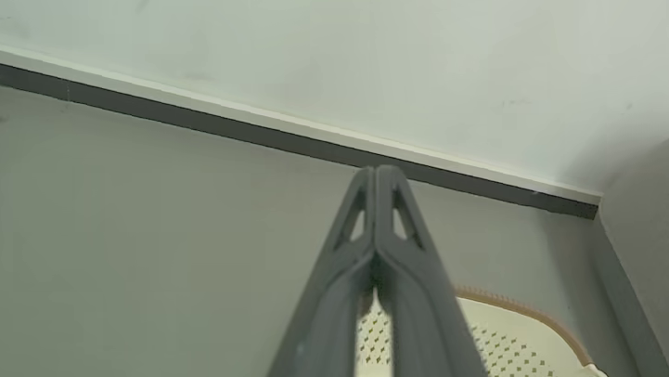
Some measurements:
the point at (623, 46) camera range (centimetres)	63
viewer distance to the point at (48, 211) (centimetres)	58
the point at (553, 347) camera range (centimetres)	49
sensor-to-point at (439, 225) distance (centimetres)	75
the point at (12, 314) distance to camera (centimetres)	49
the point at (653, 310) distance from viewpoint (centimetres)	58
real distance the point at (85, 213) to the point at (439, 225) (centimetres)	52
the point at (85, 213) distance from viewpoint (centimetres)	59
